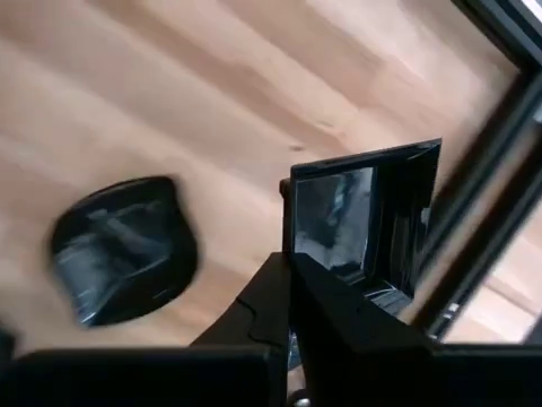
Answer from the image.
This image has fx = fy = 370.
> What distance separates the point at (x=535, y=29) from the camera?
Its depth is about 10.2in.
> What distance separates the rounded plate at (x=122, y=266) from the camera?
Its depth is about 8.9in.
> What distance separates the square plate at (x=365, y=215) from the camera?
Its depth is about 5.0in.
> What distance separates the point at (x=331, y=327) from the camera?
Its depth is about 2.5in.
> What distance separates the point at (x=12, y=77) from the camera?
Its depth is about 7.9in.
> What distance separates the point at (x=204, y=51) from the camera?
Its depth is about 8.9in.
